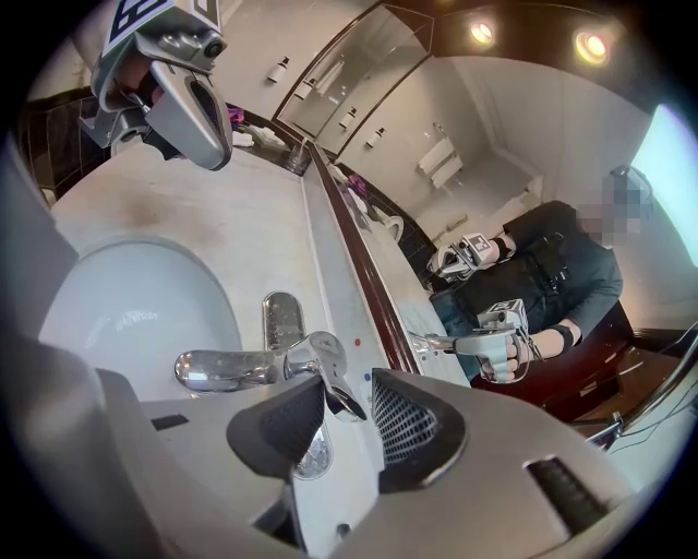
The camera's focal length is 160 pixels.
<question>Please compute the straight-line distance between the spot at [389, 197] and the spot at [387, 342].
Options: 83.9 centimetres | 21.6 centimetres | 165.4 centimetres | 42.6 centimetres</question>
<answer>165.4 centimetres</answer>
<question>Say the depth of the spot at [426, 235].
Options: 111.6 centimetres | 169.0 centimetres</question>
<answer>169.0 centimetres</answer>
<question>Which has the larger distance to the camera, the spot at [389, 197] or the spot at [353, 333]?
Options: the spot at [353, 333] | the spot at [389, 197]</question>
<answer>the spot at [389, 197]</answer>
